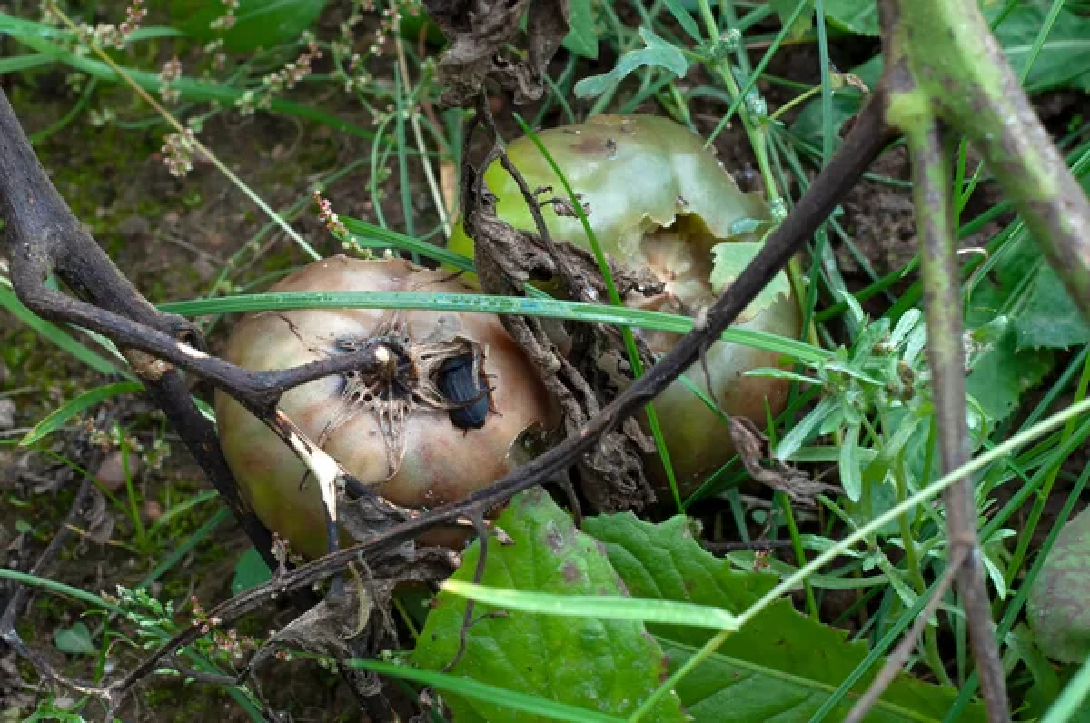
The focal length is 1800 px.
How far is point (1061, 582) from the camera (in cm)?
38.4
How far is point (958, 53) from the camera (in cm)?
29.9
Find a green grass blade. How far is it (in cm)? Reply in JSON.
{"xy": [487, 307], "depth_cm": 36.6}
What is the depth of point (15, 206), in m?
0.379
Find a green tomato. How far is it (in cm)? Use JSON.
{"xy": [674, 244], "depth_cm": 42.2}
